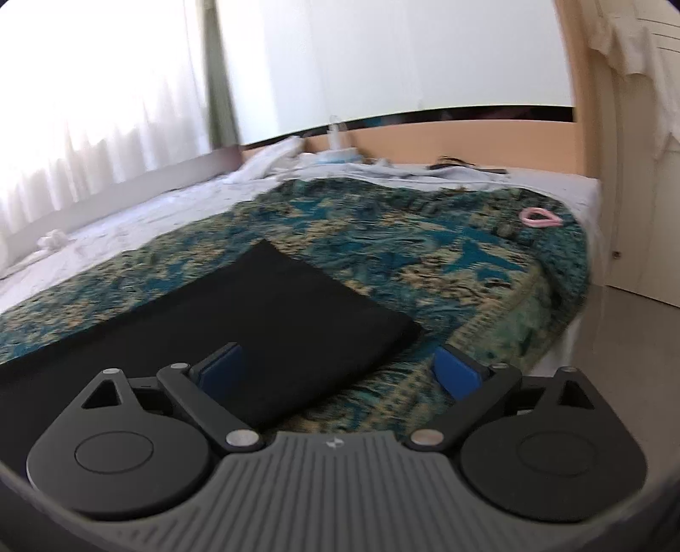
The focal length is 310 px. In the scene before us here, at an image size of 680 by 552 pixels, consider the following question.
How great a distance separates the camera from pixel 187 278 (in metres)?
0.33

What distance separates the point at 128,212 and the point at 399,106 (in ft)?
3.79

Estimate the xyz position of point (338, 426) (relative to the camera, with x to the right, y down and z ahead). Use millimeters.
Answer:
(1, 68, 127)

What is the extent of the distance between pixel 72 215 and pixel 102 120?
19.91 inches

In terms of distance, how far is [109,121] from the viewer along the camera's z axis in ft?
3.89

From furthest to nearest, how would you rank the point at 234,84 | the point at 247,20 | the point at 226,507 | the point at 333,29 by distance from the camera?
the point at 234,84, the point at 247,20, the point at 333,29, the point at 226,507

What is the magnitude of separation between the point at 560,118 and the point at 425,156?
0.37m

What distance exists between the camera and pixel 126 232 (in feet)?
2.44

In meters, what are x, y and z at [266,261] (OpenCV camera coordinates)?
(-0.068, -0.010, 0.306)

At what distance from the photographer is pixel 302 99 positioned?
1017 mm

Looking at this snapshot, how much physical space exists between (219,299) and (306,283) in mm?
78

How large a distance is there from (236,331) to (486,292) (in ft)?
0.56

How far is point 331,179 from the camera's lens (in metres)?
0.51

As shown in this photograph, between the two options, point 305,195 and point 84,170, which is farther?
point 84,170

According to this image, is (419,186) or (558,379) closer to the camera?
(558,379)

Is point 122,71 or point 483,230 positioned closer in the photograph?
point 483,230

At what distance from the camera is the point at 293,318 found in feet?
0.69

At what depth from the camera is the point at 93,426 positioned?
0.05m

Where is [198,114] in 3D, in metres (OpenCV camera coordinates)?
(-0.757, -0.863, 1.481)

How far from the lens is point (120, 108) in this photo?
3.950 feet

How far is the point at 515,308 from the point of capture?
185mm

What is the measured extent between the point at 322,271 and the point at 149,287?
0.22 metres

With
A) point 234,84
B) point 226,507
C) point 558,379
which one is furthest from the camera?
point 234,84
